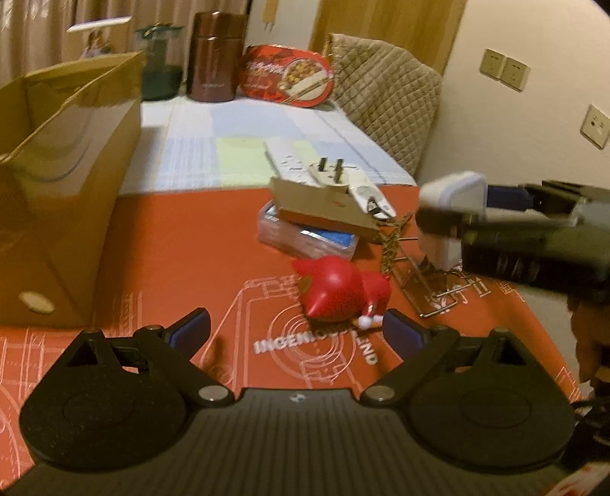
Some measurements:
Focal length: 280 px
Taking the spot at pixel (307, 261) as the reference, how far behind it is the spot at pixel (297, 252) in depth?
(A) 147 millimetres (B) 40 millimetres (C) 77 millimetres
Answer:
(B) 40 millimetres
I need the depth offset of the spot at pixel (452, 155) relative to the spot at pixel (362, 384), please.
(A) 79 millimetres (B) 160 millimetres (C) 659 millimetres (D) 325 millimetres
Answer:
(C) 659 millimetres
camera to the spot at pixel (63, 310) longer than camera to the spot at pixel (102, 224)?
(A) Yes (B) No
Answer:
(B) No
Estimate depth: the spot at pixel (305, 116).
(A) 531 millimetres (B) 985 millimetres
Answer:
(A) 531 millimetres
